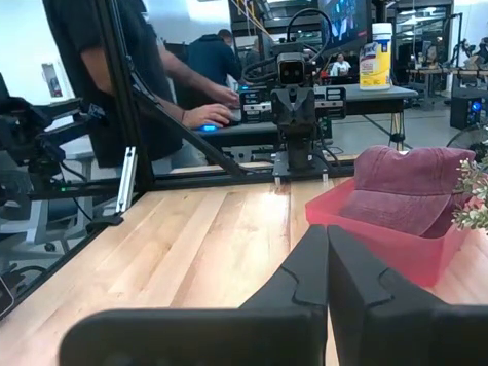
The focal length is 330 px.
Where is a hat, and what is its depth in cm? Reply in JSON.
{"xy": [401, 197], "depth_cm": 43.3}
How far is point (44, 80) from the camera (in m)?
4.36
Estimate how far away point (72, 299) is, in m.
0.41
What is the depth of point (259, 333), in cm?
3.5
